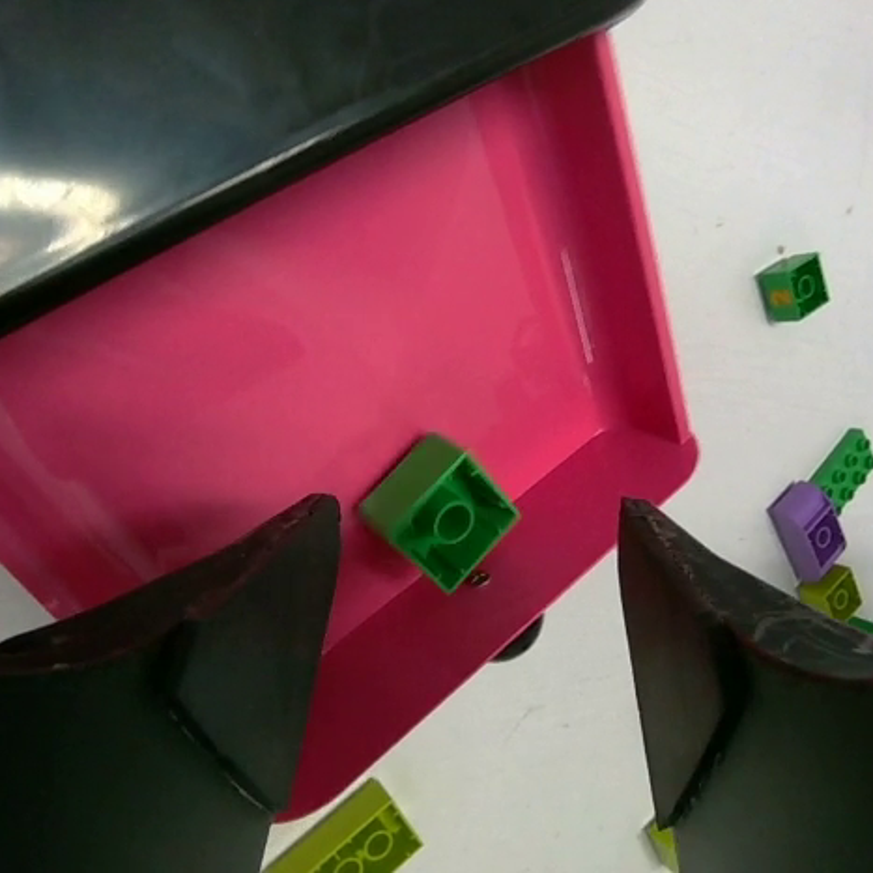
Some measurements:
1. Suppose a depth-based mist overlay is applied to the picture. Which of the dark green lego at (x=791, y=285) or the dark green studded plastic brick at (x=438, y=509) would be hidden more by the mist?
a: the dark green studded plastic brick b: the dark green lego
b
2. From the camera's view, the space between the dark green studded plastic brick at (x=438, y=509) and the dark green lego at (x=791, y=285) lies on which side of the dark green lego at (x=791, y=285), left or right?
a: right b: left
b
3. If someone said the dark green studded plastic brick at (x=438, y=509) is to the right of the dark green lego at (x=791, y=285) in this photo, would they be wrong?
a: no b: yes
b
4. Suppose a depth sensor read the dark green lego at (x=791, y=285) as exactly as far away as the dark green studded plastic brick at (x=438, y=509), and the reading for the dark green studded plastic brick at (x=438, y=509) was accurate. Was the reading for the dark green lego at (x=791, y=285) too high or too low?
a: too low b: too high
a
